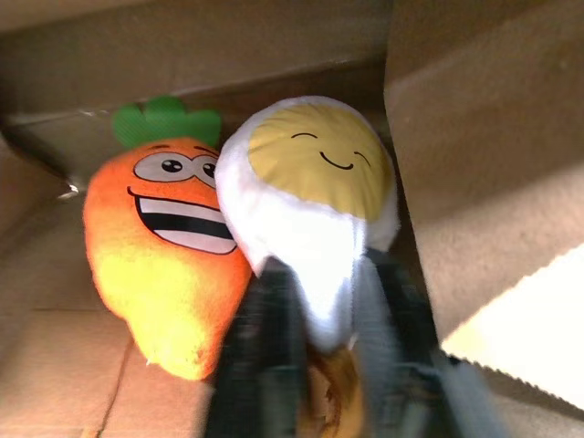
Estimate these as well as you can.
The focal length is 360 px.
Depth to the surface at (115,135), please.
19.0 centimetres

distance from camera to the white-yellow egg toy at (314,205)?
9.4 centimetres

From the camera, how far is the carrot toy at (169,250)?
11.3 centimetres

